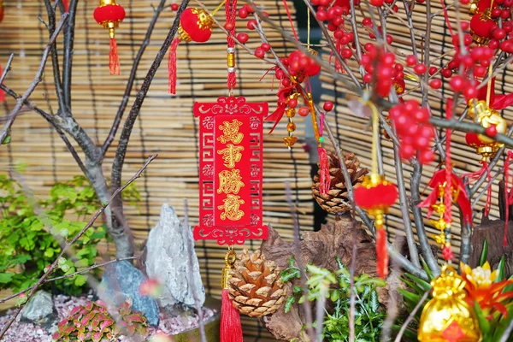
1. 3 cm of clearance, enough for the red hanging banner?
No.
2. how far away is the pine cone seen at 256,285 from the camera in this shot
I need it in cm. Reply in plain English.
It's about 98.8 cm away.
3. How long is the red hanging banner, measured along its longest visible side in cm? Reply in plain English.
Approximately 16.6 cm.
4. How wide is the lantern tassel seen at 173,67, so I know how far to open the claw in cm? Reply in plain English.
It's about 0.8 cm across.
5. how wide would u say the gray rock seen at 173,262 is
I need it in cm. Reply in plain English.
6.4 cm, roughly.
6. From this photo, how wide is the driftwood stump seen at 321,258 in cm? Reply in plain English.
Around 15.4 cm, I'd say.
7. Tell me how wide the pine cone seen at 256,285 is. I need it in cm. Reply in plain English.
7.3 cm wide.
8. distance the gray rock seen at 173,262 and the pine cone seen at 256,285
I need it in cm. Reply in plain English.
Around 18.7 cm, point to point.
